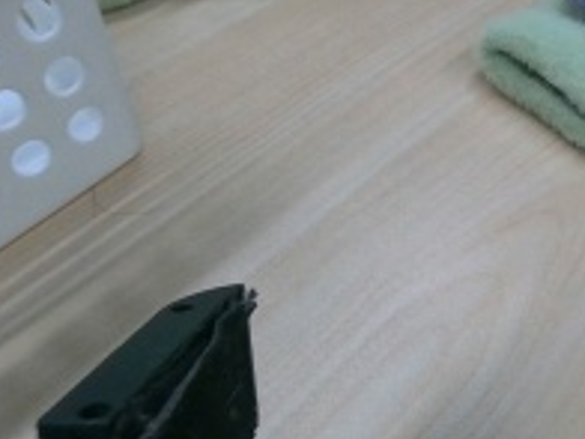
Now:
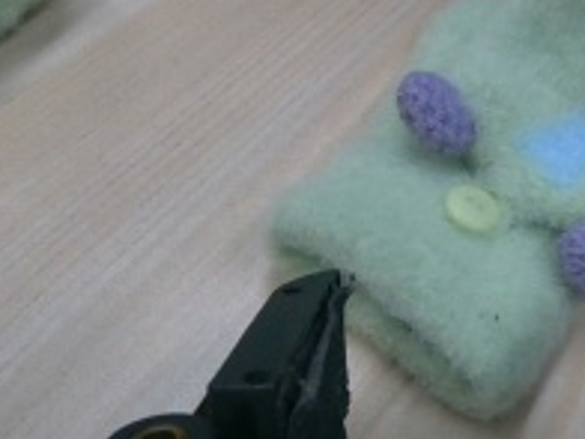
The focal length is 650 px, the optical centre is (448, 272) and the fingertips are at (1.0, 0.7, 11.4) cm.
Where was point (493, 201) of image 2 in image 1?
out of view
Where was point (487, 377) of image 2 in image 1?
out of view
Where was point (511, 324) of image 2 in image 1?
out of view
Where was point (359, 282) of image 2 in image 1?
[535, 62]
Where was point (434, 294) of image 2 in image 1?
[581, 72]
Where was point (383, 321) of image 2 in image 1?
[547, 92]
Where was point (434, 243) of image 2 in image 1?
[581, 49]
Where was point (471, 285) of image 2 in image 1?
out of view
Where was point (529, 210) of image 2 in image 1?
out of view
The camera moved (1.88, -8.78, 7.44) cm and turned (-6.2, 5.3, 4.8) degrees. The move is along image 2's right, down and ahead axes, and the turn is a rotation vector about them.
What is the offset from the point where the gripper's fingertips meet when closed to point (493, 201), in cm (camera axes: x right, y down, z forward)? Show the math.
Same point in image 1: out of view, so can't triangulate
Estimated depth: about 12.9 cm
Right of the camera = (x - centre x) * depth / focal length = (493 - 448) * 12.9 / 650 = 0.9 cm
Down from the camera = (y - centre y) * depth / focal length = (201 - 272) * 12.9 / 650 = -1.4 cm
From the fingertips = (right, down, depth) - fingertips = (0.9, -1.4, 12.9) - (1.0, 0.7, 11.4) = (-0.1, -2.1, 1.5) cm
Is that point where the fingertips would close? no
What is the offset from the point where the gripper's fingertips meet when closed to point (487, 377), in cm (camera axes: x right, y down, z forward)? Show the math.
Same point in image 1: out of view, so can't triangulate
Estimated depth: about 11.4 cm
Right of the camera = (x - centre x) * depth / focal length = (487 - 448) * 11.4 / 650 = 0.7 cm
Down from the camera = (y - centre y) * depth / focal length = (377 - 272) * 11.4 / 650 = 1.8 cm
From the fingertips = (right, down, depth) - fingertips = (0.7, 1.8, 11.4) - (1.0, 0.7, 11.4) = (-0.3, 1.1, 0.0) cm
Is that point where the fingertips would close? maybe
